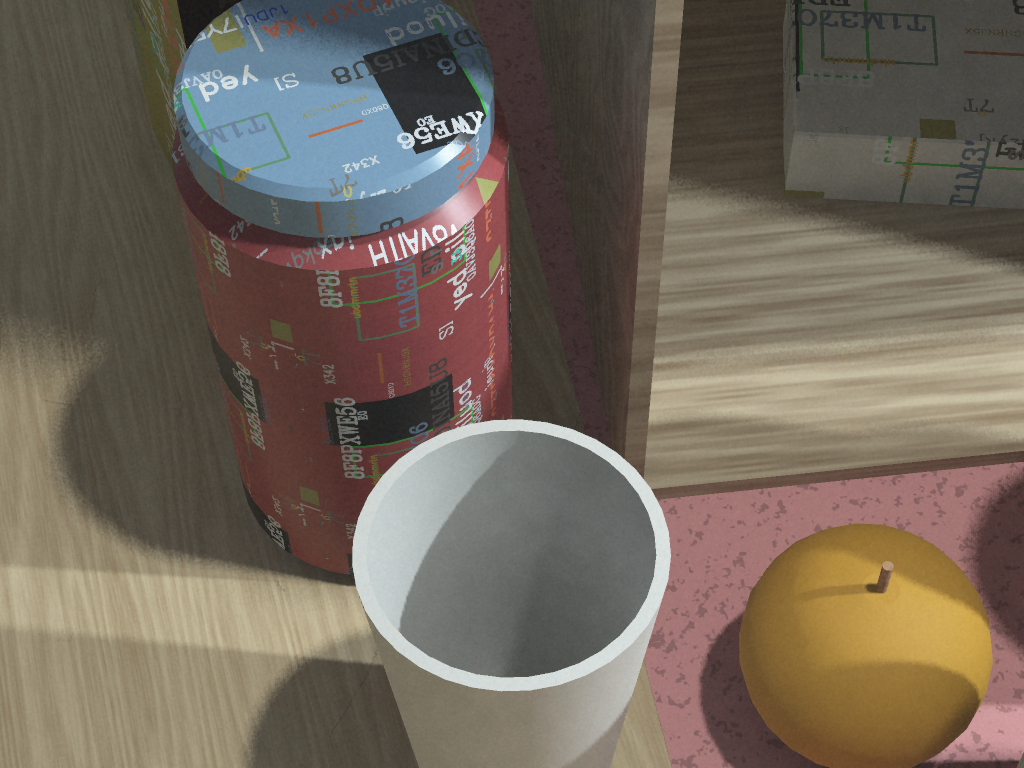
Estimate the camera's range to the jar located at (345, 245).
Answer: Somewhere near 39.3 cm.
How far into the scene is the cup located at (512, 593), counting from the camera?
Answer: It's roughly 44.8 cm from the lens.
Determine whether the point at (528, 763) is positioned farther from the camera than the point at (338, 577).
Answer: No.
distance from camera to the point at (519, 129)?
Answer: About 59.8 cm.
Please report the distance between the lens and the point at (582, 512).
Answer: The camera is 41.8 cm from the point at (582, 512).
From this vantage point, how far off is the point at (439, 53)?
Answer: 40.4 cm from the camera.
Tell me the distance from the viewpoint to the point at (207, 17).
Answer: It's about 47.5 cm away.
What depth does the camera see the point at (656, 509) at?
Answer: Somewhere near 39.3 cm.
